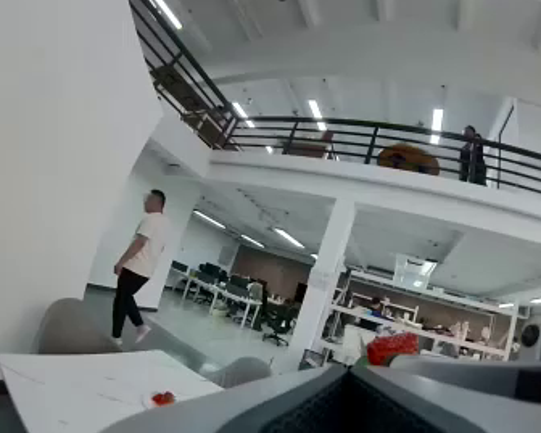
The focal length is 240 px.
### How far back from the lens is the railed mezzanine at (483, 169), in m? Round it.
Approx. 2.23 m

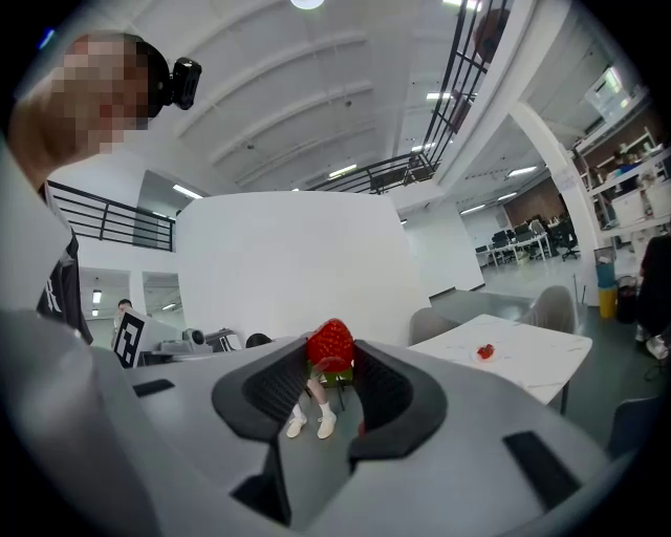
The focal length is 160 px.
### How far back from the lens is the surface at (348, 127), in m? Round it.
Approx. 4.35 m

